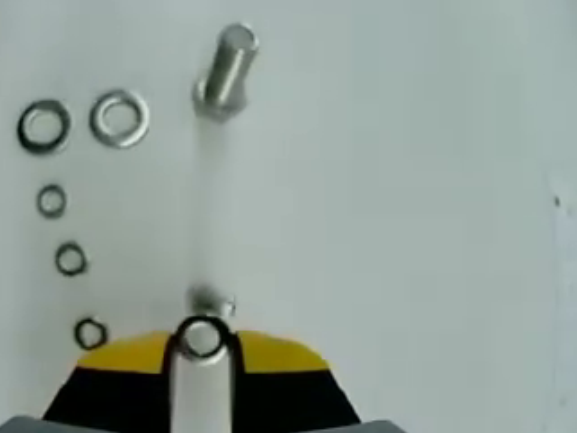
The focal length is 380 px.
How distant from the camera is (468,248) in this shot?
0.272 metres

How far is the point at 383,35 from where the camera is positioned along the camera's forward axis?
0.279 meters

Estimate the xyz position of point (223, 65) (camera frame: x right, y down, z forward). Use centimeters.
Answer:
(-3.0, -7.3, 17.3)

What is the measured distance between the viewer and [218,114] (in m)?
0.213

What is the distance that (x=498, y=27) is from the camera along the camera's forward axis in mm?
356

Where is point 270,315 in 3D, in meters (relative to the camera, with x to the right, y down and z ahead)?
(-0.008, 0.055, 0.210)

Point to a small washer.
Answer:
(200, 344)

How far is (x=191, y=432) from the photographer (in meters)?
0.185

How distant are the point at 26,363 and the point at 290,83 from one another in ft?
0.765

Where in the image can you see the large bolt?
(227, 70)

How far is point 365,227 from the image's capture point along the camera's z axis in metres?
0.241

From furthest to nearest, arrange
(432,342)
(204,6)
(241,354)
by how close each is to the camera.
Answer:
(432,342)
(204,6)
(241,354)

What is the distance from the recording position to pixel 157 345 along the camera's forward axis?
94mm

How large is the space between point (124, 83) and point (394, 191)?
0.187 meters

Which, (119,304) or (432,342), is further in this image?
(432,342)

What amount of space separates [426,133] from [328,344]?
0.166 m

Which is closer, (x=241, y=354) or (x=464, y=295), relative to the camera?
(x=241, y=354)

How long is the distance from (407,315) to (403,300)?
0.011 meters

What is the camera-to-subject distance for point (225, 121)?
0.218 meters
